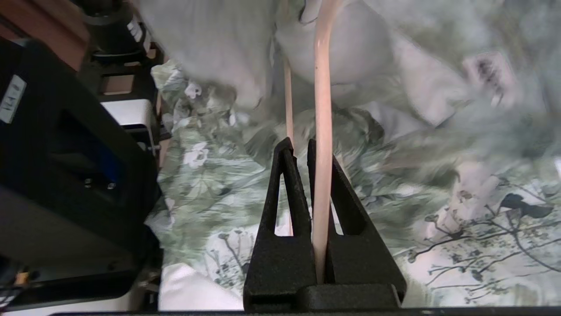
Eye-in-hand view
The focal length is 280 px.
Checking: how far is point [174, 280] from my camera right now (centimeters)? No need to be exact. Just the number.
33
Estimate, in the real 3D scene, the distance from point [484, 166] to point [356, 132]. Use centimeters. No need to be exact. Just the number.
12
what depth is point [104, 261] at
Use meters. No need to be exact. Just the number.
0.35
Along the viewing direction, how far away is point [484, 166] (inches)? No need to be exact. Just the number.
10
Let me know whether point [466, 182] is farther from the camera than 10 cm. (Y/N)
Y.
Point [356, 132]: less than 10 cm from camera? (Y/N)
N.
